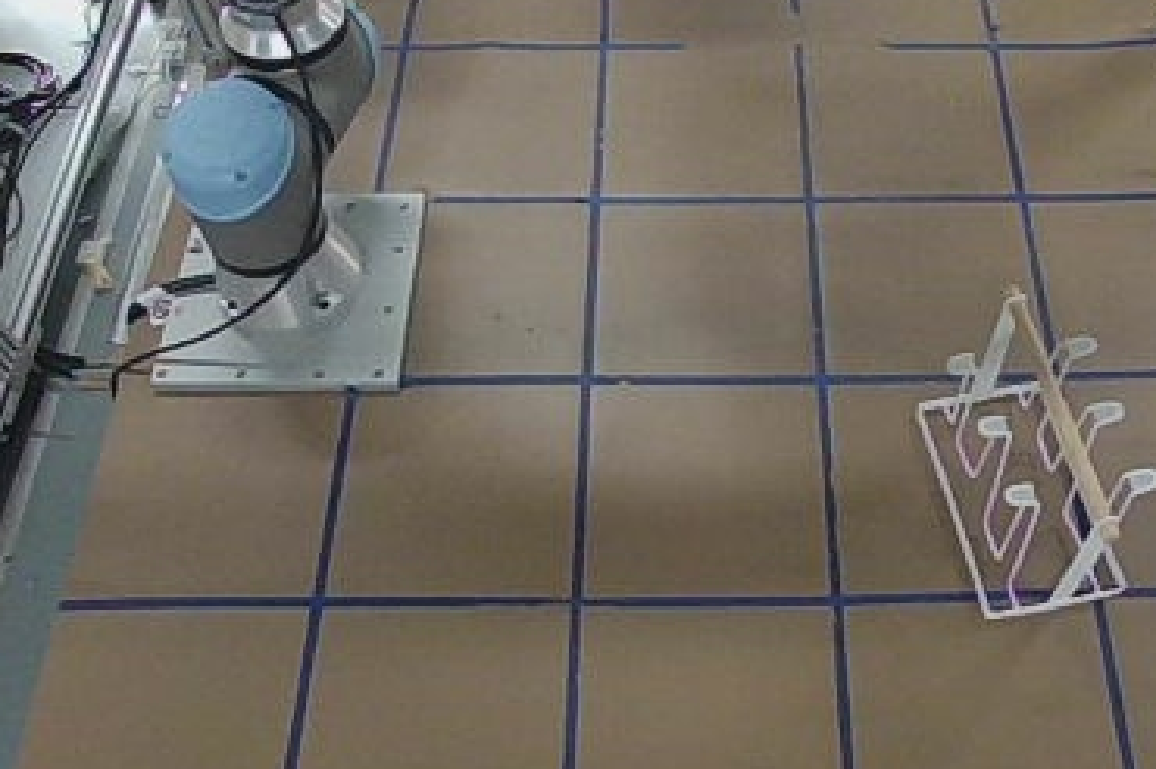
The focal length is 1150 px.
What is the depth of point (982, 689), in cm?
102.0
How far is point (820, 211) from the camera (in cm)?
129.3
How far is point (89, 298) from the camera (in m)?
2.24
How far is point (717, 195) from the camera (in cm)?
130.3
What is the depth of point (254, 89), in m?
1.05
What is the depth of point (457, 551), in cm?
108.9
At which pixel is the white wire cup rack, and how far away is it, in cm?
(1016, 454), 113.6 cm
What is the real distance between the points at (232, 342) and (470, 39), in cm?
50.2
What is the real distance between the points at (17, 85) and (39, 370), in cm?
65.9
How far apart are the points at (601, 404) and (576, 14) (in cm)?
57.4
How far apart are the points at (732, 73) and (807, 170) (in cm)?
17.7
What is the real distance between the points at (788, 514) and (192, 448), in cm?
59.5
